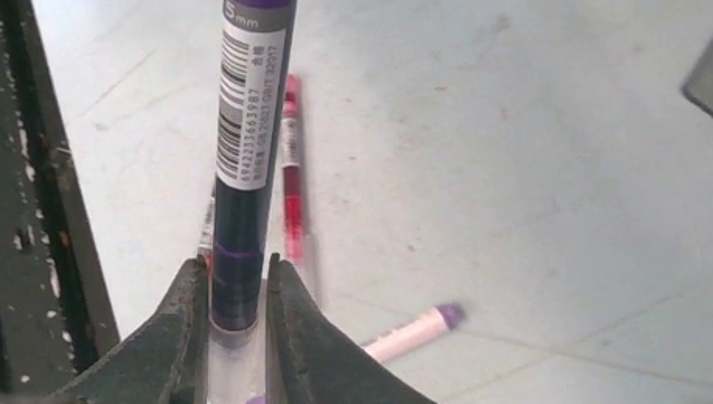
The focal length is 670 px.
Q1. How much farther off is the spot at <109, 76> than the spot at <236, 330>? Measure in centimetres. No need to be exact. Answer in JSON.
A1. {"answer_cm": 29}

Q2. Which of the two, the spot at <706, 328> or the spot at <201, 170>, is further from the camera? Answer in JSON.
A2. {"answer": "spot at <201, 170>"}

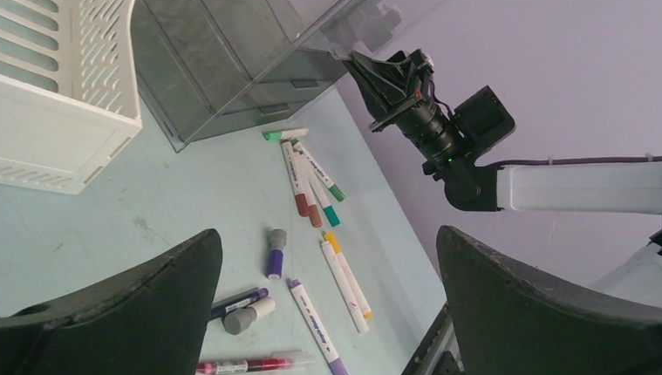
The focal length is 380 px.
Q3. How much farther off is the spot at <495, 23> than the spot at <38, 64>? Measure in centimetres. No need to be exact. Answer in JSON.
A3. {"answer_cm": 46}

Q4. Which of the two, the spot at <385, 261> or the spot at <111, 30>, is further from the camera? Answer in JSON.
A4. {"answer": "spot at <385, 261>"}

